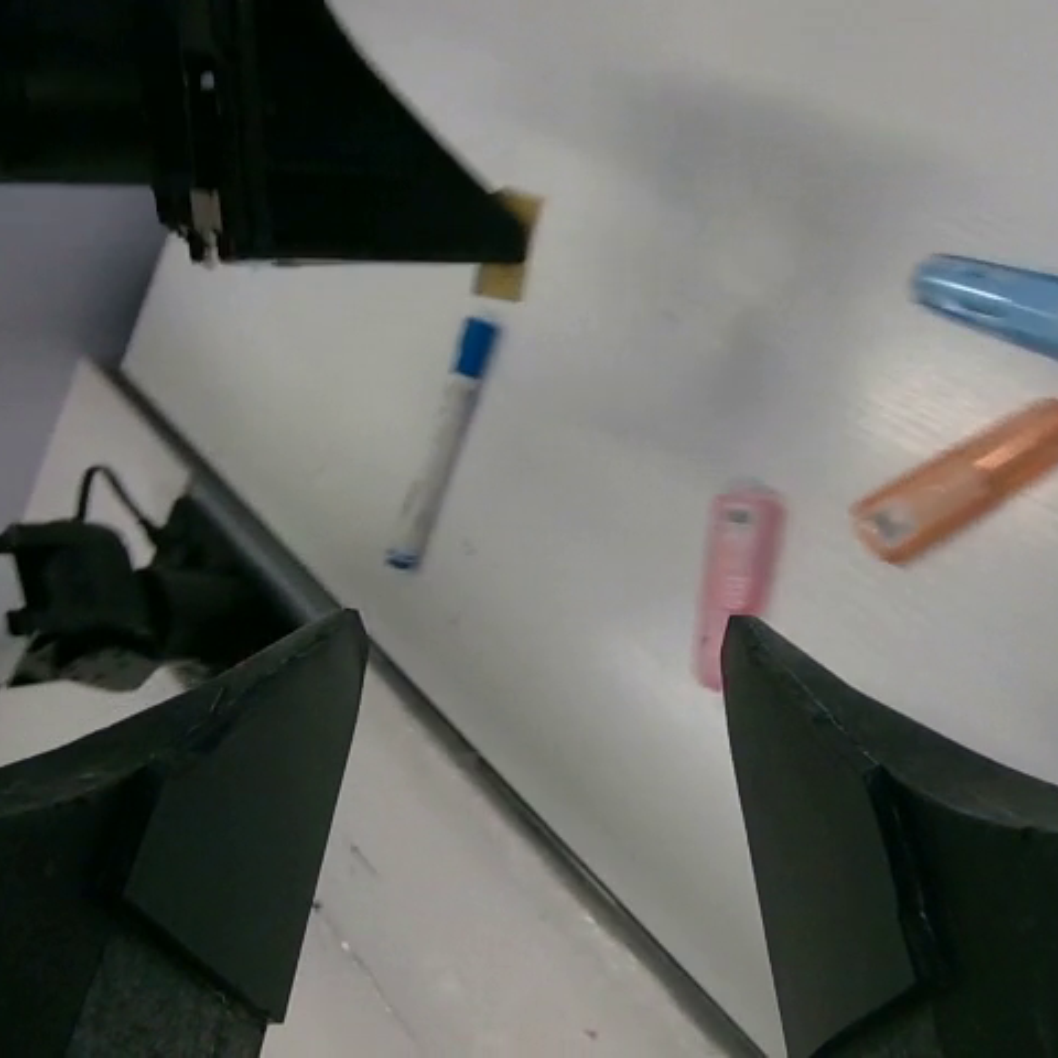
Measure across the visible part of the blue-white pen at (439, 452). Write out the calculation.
True span ≈ 14.2 cm
Opposite edges: (400, 567), (485, 321)
Apparent span = √((485 - 400)² + (567 - 321)²) = 260 px
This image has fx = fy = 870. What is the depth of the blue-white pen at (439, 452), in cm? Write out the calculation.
Distance = focal length × true span / apparent span = 870 × 14.2 / 260 = 47.5 cm
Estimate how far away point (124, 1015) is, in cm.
7.5
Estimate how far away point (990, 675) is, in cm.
31.4
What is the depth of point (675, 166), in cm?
40.4
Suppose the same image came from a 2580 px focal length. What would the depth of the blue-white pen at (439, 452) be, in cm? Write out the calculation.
Distance = focal length × true span / apparent span = 2580 × 14.2 / 260 = 140.9 cm
